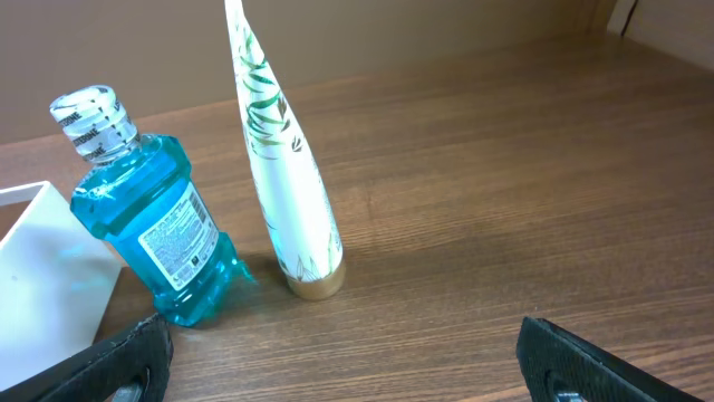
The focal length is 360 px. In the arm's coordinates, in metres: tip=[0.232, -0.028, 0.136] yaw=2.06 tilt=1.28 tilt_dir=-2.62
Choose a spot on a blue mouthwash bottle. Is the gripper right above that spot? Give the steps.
Blue mouthwash bottle: pixel (151, 212)
Going straight down, the gripper lands: below the picture
Gap right in the picture ≈ -0.130 m
Gap up in the picture ≈ 0.111 m
Picture right, in the arm's axes = (cos(yaw), sin(yaw)) = (cos(2.06), sin(2.06)) = (-0.470, 0.883)
Picture up, in the arm's axes = (-sin(yaw), cos(yaw)) = (-0.883, -0.470)
Move = gap right × picture right + gap up × picture up = -0.130 × (-0.470, 0.883) + 0.111 × (-0.883, -0.470) = (-0.037, -0.167) m
Goal = tip + move = (0.232, -0.028) + (-0.037, -0.167) = (0.195, -0.195) m
Distance to move = √((-0.037)² + (-0.167)²) = 0.171 m
Lined up (within 0.02 m)? 0.171 ≥ 0.02, so no
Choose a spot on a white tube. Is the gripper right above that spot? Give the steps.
White tube: pixel (279, 168)
Going straight down, the gripper lands: below the picture
Gap right in the picture ≈ -0.046 m
Gap up in the picture ≈ 0.117 m
Picture right, in the arm's axes = (cos(yaw), sin(yaw)) = (cos(2.06), sin(2.06)) = (-0.470, 0.883)
Picture up, in the arm's axes = (-sin(yaw), cos(yaw)) = (-0.883, -0.470)
Move = gap right × picture right + gap up × picture up = -0.046 × (-0.470, 0.883) + 0.117 × (-0.883, -0.470) = (-0.082, -0.096) m
Goal = tip + move = (0.232, -0.028) + (-0.082, -0.096) = (0.150, -0.124) m
Distance to move = √((-0.082)² + (-0.096)²) = 0.126 m
Lined up (within 0.02 m)? 0.126 ≥ 0.02, so no
